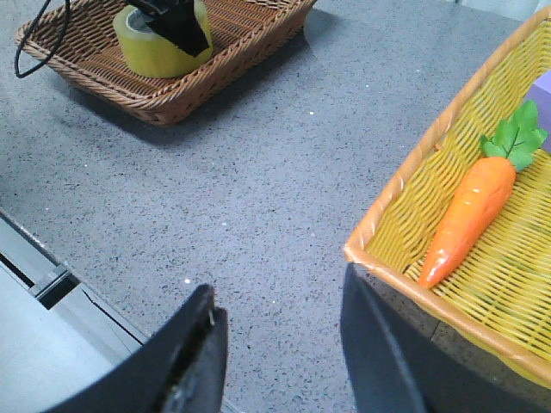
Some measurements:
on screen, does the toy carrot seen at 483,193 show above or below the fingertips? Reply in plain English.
In the picture, the toy carrot seen at 483,193 is above the fingertips.
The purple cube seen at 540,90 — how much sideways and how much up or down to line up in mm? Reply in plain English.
The lateral and vertical move bringing the gripper in line with the purple cube seen at 540,90 is 232 millimetres right and 26 millimetres up.
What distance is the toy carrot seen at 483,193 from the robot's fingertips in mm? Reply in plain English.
The toy carrot seen at 483,193 sits 283 millimetres from the gripper's fingertips.
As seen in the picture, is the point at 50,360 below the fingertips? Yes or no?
Yes.
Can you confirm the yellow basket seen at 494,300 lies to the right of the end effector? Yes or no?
yes
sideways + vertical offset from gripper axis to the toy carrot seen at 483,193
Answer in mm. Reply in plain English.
The in-plane displacement from the gripper axis to the toy carrot seen at 483,193 amounts to 164 millimetres right and 47 millimetres down.
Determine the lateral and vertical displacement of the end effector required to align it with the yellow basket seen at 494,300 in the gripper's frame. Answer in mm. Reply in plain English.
The sideways and vertical offset from the gripper's axis to the yellow basket seen at 494,300 is 161 millimetres right and 114 millimetres down.
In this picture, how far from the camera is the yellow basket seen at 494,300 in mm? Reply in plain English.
Along the camera's viewing axis, the yellow basket seen at 494,300 is 318 millimetres out.
